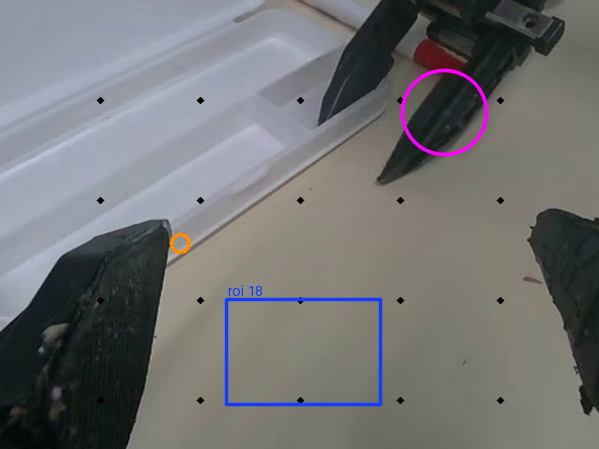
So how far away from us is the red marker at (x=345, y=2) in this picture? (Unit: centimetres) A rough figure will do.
31

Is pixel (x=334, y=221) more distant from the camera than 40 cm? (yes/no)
No

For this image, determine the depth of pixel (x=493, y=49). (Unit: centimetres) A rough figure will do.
21

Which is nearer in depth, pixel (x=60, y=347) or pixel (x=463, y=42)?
pixel (x=60, y=347)

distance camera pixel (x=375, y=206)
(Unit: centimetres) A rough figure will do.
23

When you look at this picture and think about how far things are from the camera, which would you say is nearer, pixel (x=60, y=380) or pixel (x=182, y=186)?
pixel (x=60, y=380)

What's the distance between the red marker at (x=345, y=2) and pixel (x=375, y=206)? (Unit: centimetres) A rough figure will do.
15

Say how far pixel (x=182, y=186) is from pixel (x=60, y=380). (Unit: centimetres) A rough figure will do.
17

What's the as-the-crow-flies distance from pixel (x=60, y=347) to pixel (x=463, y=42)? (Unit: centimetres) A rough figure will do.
20

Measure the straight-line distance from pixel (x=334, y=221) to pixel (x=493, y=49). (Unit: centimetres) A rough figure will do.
9

